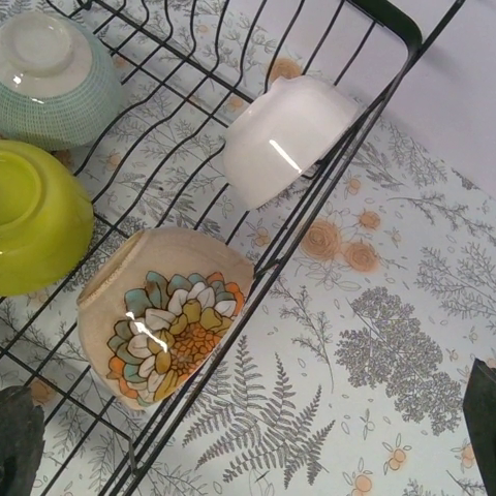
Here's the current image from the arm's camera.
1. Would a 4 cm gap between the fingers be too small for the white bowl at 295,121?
yes
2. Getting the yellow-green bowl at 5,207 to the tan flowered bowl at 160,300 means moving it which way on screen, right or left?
right
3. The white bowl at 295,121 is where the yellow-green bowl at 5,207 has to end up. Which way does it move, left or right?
right
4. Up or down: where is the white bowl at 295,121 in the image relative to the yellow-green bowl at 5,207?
up
